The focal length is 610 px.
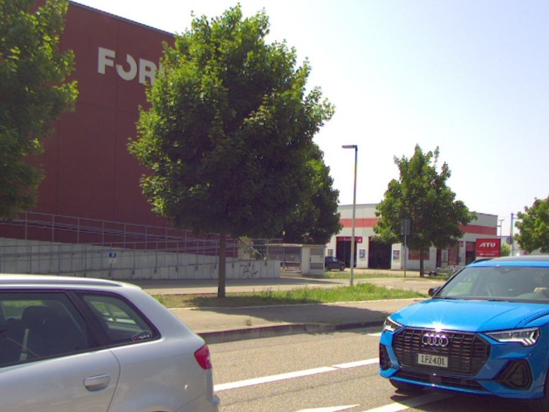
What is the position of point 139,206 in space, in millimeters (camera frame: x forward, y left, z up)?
(29609, 6671, -3)

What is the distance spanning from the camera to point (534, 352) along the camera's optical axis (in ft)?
19.6

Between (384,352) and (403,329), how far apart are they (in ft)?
1.54

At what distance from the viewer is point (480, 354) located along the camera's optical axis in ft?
19.9

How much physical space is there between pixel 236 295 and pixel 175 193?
4.12 metres

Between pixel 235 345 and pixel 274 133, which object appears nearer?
pixel 235 345

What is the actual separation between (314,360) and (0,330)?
6.46 meters

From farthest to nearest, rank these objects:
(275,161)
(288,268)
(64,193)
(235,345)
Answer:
1. (288,268)
2. (64,193)
3. (275,161)
4. (235,345)

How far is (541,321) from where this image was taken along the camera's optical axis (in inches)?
243

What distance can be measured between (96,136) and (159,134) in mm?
11466

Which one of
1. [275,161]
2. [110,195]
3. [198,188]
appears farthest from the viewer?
[110,195]

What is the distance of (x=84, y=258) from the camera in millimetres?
25373

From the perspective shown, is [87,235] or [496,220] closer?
[87,235]

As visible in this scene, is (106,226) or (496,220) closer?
(106,226)

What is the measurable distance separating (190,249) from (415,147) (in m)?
20.3

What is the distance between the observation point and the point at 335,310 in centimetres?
1684

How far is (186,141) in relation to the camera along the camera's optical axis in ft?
55.0

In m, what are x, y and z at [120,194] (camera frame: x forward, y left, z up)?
(28.85, 7.41, 0.56)

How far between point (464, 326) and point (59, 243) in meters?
19.5

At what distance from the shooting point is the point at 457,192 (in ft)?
137

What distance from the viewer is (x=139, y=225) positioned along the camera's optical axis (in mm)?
29524

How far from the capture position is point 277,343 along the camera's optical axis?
11.2m

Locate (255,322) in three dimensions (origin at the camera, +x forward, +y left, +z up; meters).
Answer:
(12.68, 0.41, -2.36)
